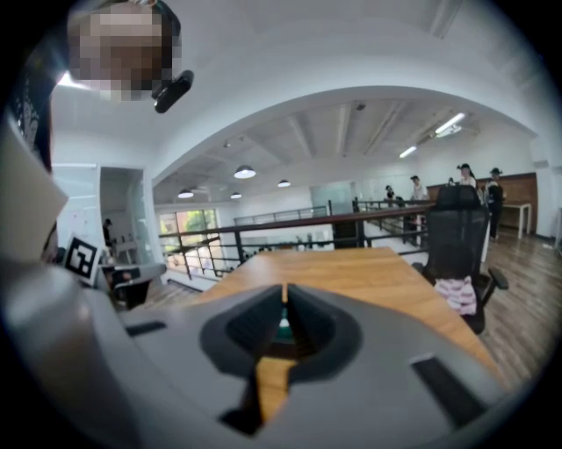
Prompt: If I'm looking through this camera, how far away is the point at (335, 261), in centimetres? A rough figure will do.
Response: roughly 73 cm

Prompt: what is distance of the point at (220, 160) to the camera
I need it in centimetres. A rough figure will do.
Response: roughly 461 cm

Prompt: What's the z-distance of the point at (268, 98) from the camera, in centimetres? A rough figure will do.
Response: roughly 105 cm

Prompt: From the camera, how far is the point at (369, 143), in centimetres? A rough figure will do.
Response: roughly 436 cm

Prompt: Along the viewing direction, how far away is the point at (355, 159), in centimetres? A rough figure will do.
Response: roughly 555 cm

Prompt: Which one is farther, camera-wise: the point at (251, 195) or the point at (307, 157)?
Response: the point at (251, 195)

